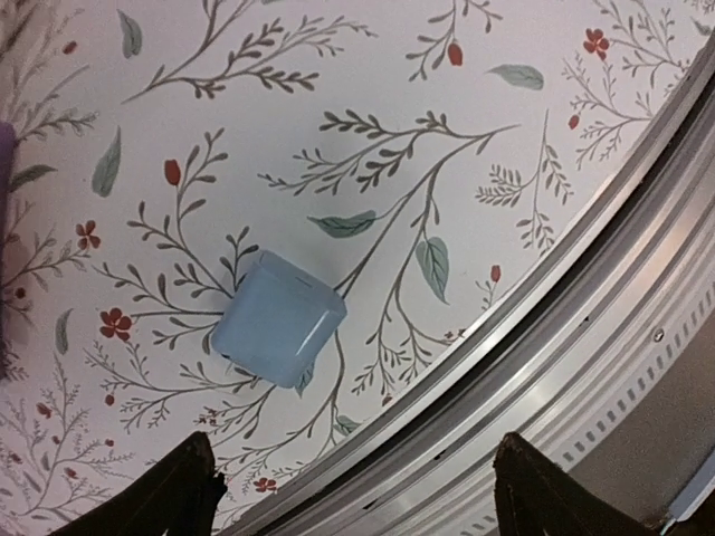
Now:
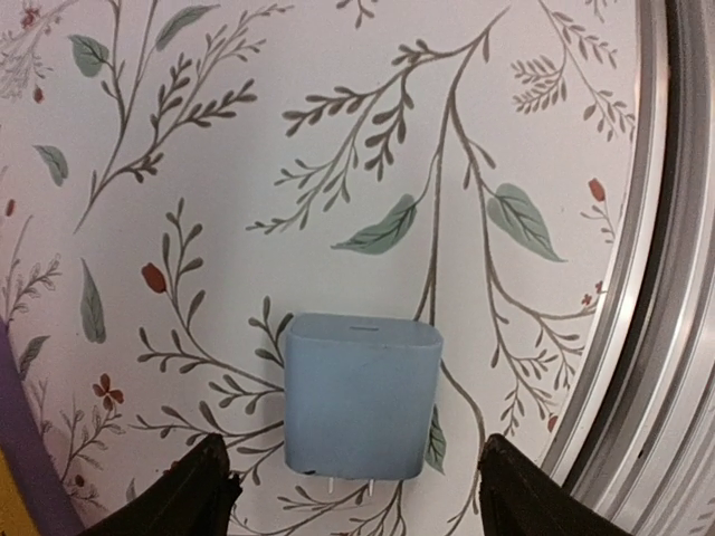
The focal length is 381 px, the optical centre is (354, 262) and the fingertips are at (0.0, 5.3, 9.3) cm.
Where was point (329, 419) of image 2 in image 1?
[255, 327]
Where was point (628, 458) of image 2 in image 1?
[425, 455]
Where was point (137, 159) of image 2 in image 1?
[204, 78]
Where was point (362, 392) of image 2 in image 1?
[284, 321]
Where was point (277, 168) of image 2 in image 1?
[301, 146]
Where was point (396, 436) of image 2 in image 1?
[288, 358]
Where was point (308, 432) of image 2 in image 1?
[235, 329]
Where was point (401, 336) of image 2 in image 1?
[323, 298]
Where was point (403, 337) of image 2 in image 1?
[324, 299]
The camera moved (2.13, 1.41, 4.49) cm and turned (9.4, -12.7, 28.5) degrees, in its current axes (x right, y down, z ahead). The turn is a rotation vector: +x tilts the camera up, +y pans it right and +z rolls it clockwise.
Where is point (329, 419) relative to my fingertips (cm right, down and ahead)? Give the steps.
Same point in image 1: (255, 327)
Lens distortion: small
With the camera's turn undone = (255, 327) rotated by (-9.4, 12.7, -28.5) degrees = (395, 410)
Parallax in x = 395 − 329 = 66 px
Pixels from centre = 395 − 354 = 41 px
Depth = (focal length × move right − pixels from centre × move ahead) / parallax = (381 × 2.13 − 41 × 4.49) / 66 = (811.53 − 184.09) / 66 = 627.44 / 66 = 9.5 cm
Right of the camera ≈ -0.6 cm
Down from the camera ≈ 4.2 cm
Offset = (right, down, depth) − fingertips = (-0.6, 4.2, 9.5) − (0.0, 5.3, 9.3) = (-0.6, -1.1, 0.2) cm
If I closed now, would that point be between the fingertips? maybe
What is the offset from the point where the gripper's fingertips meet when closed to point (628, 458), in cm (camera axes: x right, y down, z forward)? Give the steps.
Same point in image 1: (425, 455)
Lens distortion: too large to triangulate
Depth by eye ≈ 12.2 cm
Right of the camera ≈ 12.1 cm
Down from the camera ≈ 8.6 cm
Offset = (right, down, depth) − fingertips = (12.1, 8.6, 12.2) − (0.0, 5.3, 9.3) = (12.1, 3.3, 2.9) cm
If I closed now, would that point be between the fingertips? no
